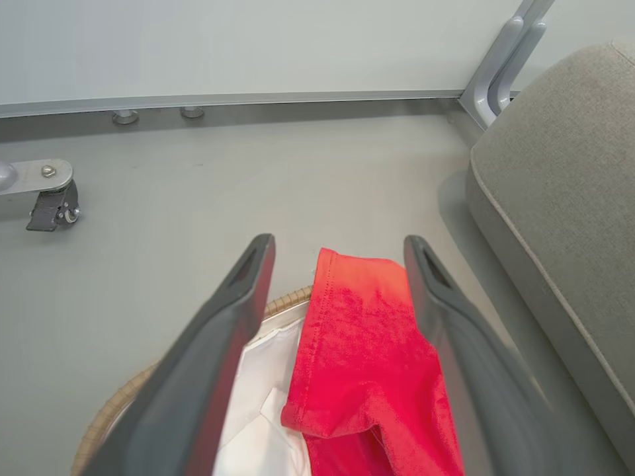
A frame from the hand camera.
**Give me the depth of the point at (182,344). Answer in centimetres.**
Roughly 7.2 cm.

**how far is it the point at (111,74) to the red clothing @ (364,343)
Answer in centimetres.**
My estimate is 45.3 cm.

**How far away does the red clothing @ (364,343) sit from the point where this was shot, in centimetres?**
29.0 cm.

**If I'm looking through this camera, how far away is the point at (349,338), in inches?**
11.4 in from the camera.

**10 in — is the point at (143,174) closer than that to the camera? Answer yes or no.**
no

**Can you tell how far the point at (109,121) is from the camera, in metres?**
Roughly 0.525 m from the viewpoint.

